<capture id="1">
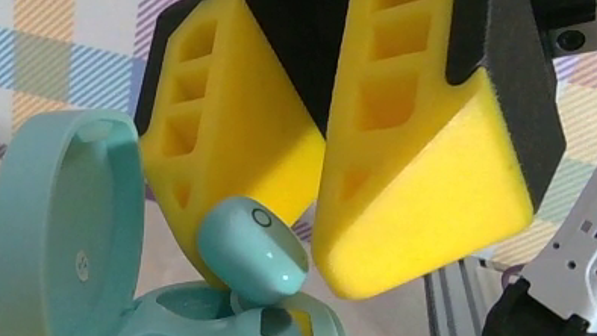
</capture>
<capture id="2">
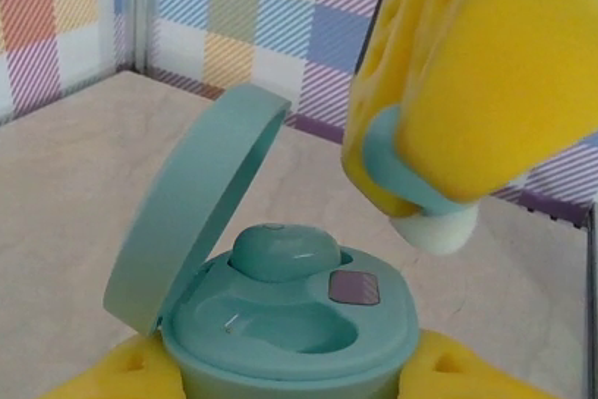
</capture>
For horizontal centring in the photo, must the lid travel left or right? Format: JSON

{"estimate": "right"}

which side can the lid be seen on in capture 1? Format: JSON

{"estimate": "left"}

